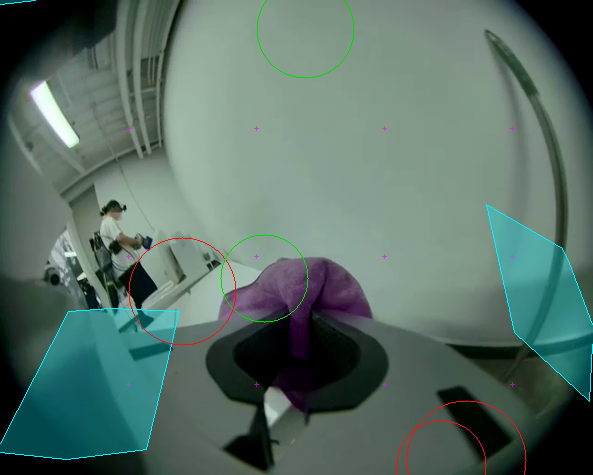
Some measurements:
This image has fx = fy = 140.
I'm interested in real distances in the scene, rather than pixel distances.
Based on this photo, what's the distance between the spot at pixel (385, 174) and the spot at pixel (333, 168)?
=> About 4.5 inches.
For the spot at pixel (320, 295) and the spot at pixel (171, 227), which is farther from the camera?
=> The farther one is the spot at pixel (171, 227).
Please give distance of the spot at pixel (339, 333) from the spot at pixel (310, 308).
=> approx 1.3 inches
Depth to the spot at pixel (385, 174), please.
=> Approximately 9.2 inches.
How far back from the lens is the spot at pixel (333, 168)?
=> It's about 11.7 inches away.
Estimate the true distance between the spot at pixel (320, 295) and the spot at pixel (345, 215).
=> roughly 10.9 inches
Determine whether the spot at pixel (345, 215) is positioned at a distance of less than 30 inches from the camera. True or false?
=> True.
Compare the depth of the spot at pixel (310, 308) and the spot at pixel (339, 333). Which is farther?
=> The spot at pixel (310, 308) is farther.
